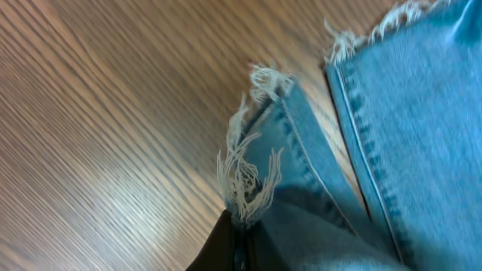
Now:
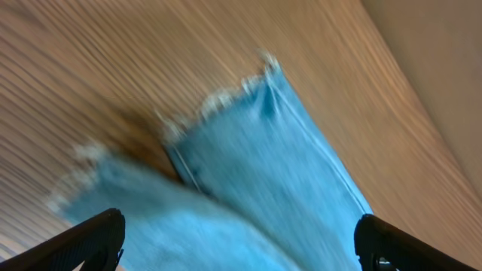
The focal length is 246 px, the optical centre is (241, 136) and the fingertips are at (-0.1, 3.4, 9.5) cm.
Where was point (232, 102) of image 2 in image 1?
[422, 11]
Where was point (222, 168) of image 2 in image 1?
[387, 102]
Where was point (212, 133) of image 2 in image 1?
[385, 54]
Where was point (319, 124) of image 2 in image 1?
out of view
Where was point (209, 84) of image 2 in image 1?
out of view
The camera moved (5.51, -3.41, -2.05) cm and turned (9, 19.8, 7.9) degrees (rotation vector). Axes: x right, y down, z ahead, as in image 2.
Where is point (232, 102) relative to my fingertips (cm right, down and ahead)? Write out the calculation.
Same point in image 1: (422, 11)
Lens distortion: small
Corrected for the turn = (422, 11) rotated by (-9, -19.8, -7.9) degrees = (296, 57)
Parallax in x = 296 - 232 = 64 px
Pixels from centre = 296 - 241 = 55 px
Depth = (focal length * move right - pixels from centre * move ahead) / parallax = (246 * 5.51 - 55 * (-2.05)) / 64 = (1355.46 - (-112.75)) / 64 = 1468.21 / 64 = 22.9 cm
Right of the camera = (x - centre x) * depth / focal length = (232 - 241) * 22.9 / 246 = -0.8 cm
Down from the camera = (y - centre y) * depth / focal length = (102 - 136) * 22.9 / 246 = -3.2 cm
Offset = (right, down, depth) - fingertips = (-0.8, -3.2, 22.9) - (-0.1, 3.4, 9.5) = (-0.7, -6.6, 13.4) cm
If I closed now, would that point be between the fingertips? no
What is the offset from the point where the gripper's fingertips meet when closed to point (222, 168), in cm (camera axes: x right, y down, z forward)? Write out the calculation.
Same point in image 1: (387, 102)
Lens distortion: small
Corrected for the turn = (387, 102) rotated by (-9, -19.8, -7.9) degrees = (285, 131)
Parallax in x = 285 - 222 = 63 px
Pixels from centre = 285 - 241 = 44 px
Depth = (focal length * move right - pixels from centre * move ahead) / parallax = (246 * 5.51 - 44 * (-2.05)) / 63 = (1355.46 - (-90.2)) / 63 = 1445.66 / 63 = 22.9 cm
Right of the camera = (x - centre x) * depth / focal length = (222 - 241) * 22.9 / 246 = -1.8 cm
Down from the camera = (y - centre y) * depth / focal length = (168 - 136) * 22.9 / 246 = 3.0 cm
Offset = (right, down, depth) - fingertips = (-1.8, 3.0, 22.9) - (-0.1, 3.4, 9.5) = (-1.7, -0.4, 13.4) cm
If I closed now, would that point be between the fingertips? no
